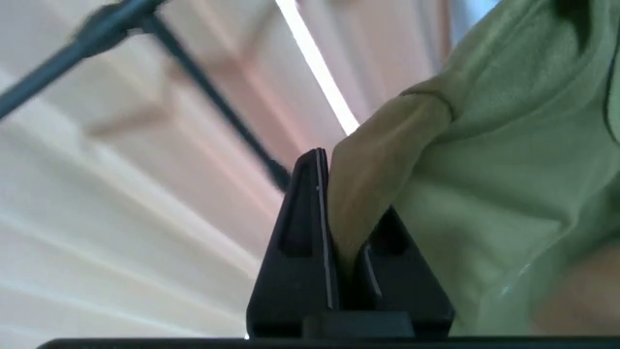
**Question:** Let me know the depth of the surface at column 35, row 290. Give it in centimeters. Just the number.
**Answer:** 69.0

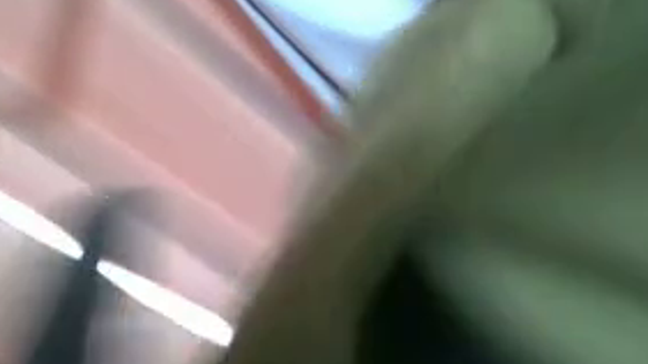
**Question:** Let me know the depth of the surface at column 3, row 169. Give it in centimeters. Just the number.
**Answer:** 52.7

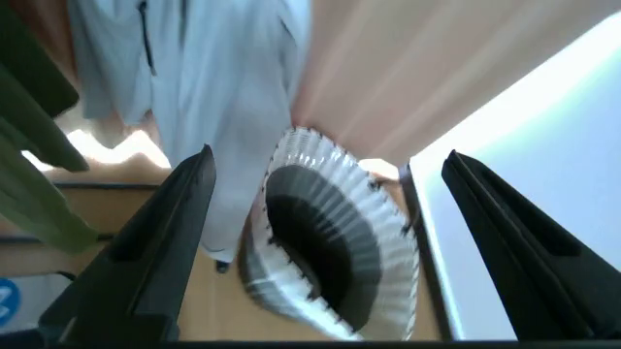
**Question:** Let me know the depth of the surface at column 120, row 178. Give it in centimeters. Just the number.
**Answer:** 95.4

